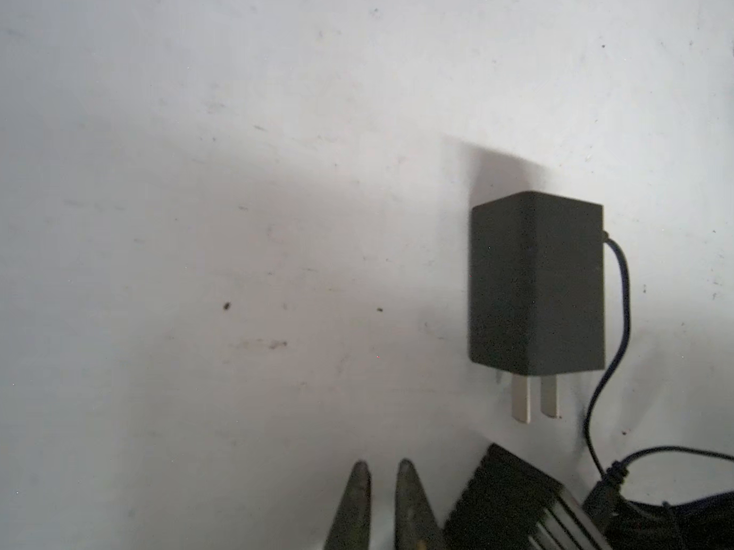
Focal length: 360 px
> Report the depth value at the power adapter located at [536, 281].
9.9 centimeters
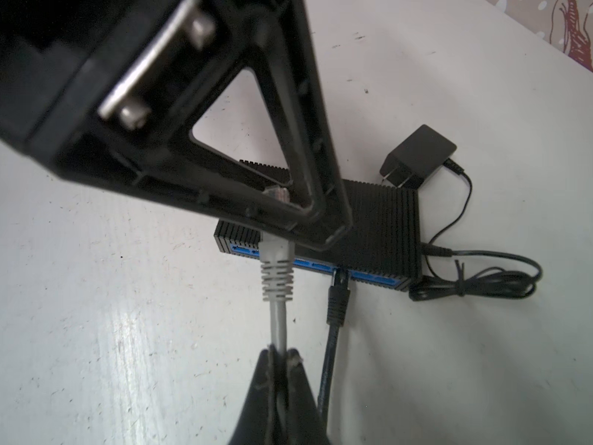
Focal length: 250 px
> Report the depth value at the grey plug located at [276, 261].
9.7 centimeters
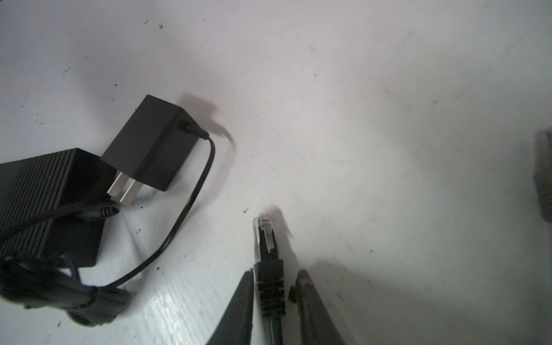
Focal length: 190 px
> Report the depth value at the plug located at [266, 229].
10.5 centimeters
